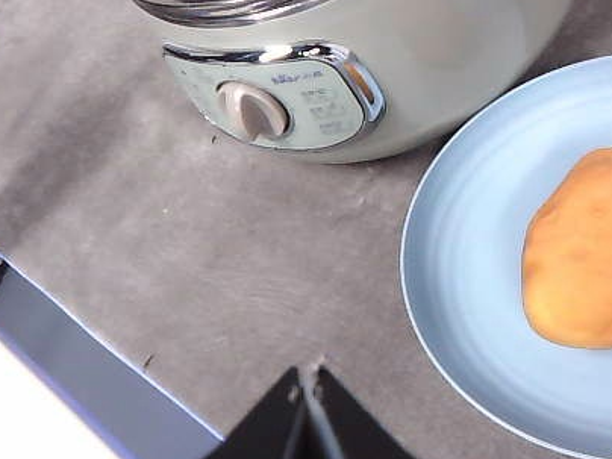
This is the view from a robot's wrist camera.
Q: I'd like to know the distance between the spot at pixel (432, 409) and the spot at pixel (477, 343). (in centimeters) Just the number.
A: 3.9
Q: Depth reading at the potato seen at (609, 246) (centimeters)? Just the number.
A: 26.9
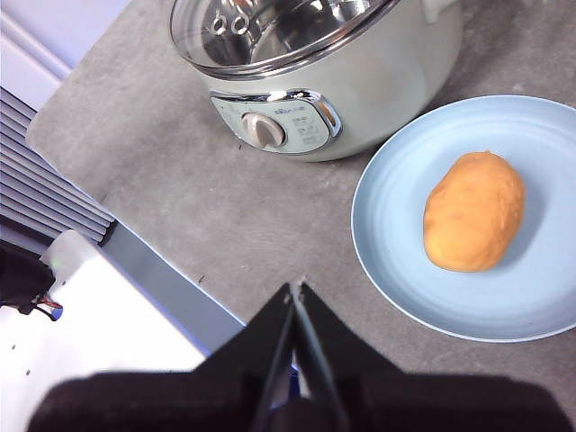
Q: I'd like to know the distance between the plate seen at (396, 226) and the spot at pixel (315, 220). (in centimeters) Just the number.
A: 8.0
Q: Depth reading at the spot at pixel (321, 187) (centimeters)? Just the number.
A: 40.2
